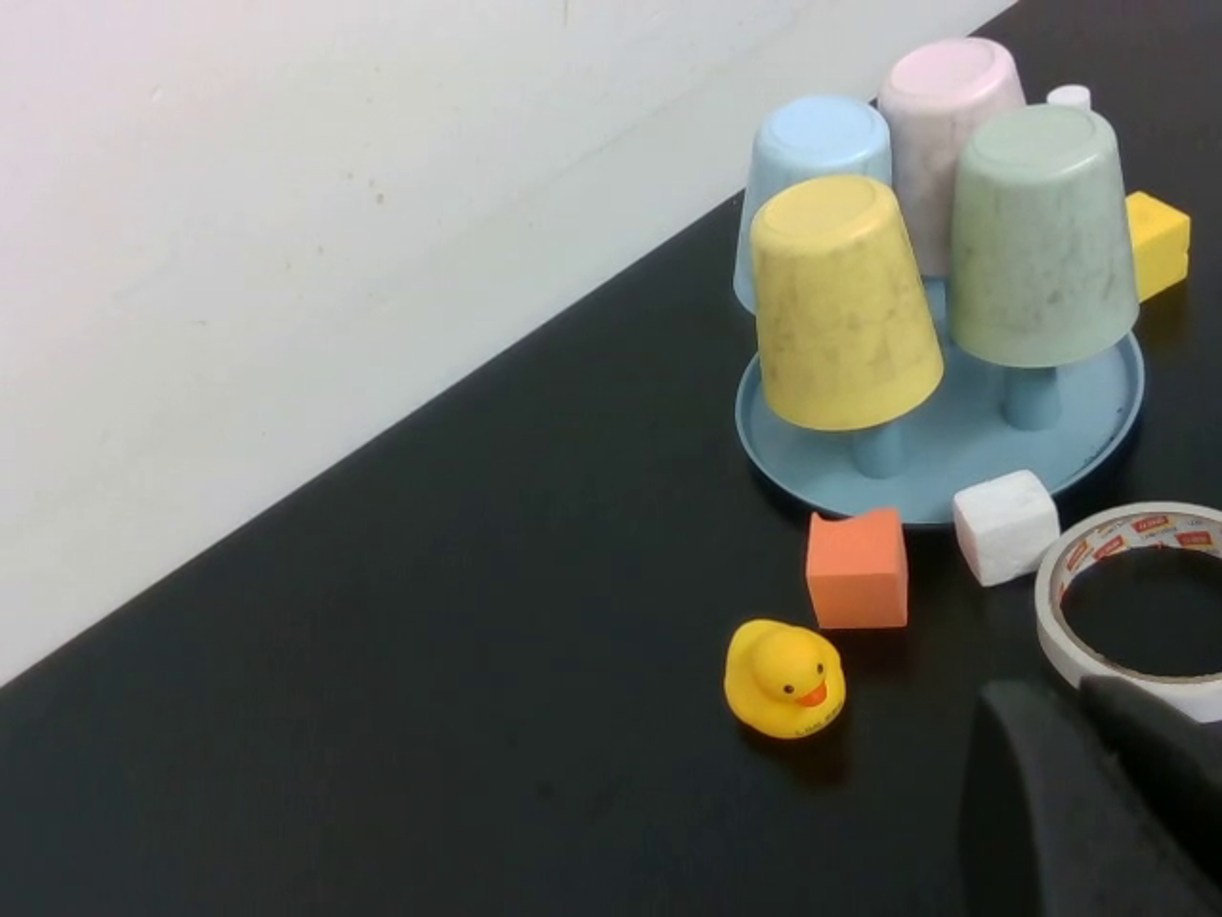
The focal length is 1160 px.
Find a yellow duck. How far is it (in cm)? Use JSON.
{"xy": [787, 692], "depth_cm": 46.4}
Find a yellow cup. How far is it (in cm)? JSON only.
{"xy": [850, 354], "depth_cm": 48.8}
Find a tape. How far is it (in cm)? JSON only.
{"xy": [1180, 526], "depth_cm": 49.4}
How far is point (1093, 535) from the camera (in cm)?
49.8
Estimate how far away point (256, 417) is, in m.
0.67
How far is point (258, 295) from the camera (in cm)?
63.9
